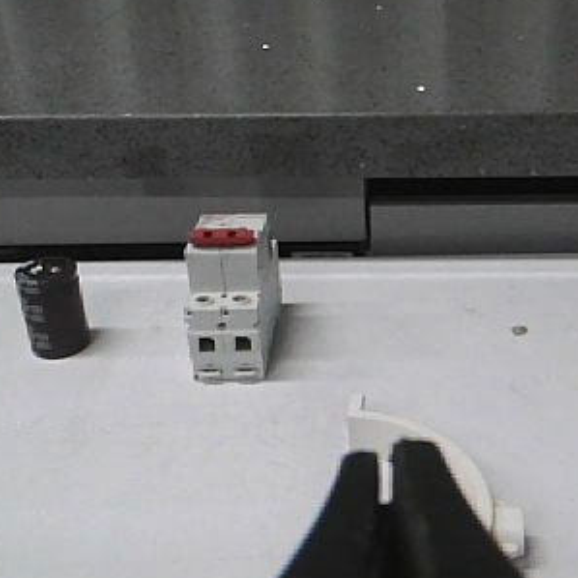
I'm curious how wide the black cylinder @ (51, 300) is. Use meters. 0.03 m.
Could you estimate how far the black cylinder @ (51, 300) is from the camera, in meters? 0.48 m.
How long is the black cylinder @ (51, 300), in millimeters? 52 mm.
